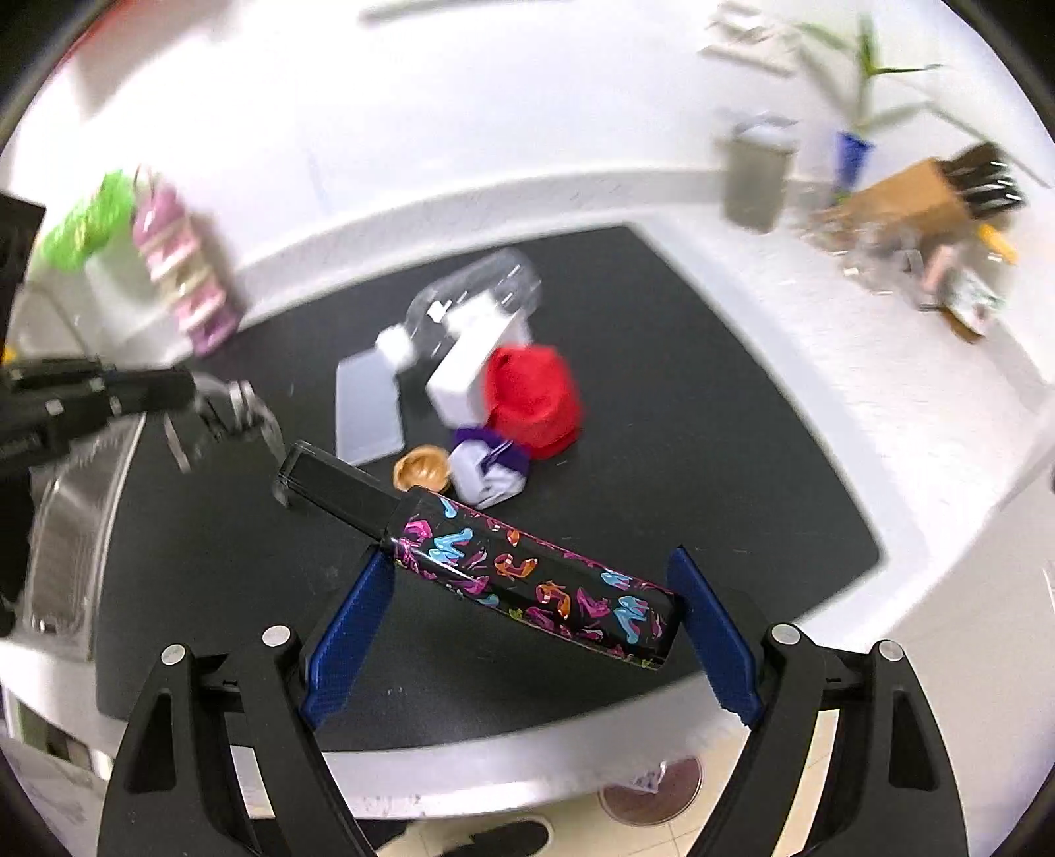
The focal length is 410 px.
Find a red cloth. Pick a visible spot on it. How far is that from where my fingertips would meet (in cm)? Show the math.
Where the fingertips would meet: pixel (533, 558), depth ≈ 12.9 cm
Red cloth: pixel (529, 388), depth ≈ 22.4 cm
Ahead = object depth - fingertip depth = 22.4 - 12.9 = 9.5 cm
Right of the fingertips ≈ -0.2 cm
Down from the fingertips ≈ -6.9 cm
Total distance = √(ahead² + right² + down²) = √(9.5² + (-0.2)² + (-6.9)²) = 11.7 cm
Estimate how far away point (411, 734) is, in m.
0.161
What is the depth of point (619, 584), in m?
0.097
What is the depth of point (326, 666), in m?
0.066
